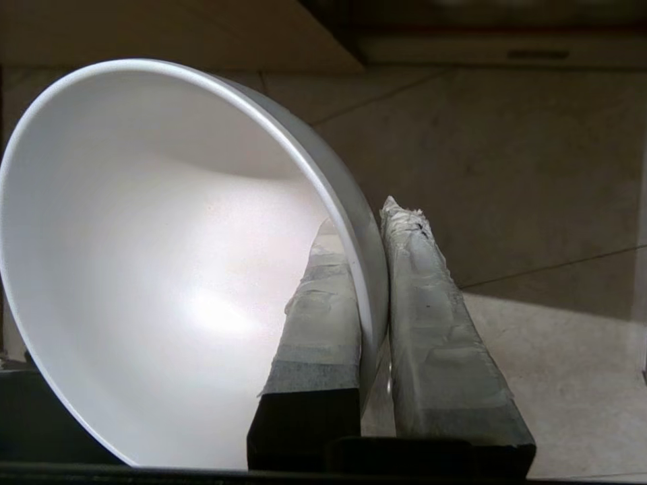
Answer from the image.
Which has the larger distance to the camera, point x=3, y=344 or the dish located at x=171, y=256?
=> Point x=3, y=344
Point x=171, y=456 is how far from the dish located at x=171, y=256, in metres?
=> About 0.071 m
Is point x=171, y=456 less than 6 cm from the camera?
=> No
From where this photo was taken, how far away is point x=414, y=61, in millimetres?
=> About 669 mm
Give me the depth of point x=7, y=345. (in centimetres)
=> About 110.3 cm
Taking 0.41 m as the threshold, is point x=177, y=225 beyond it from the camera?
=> No
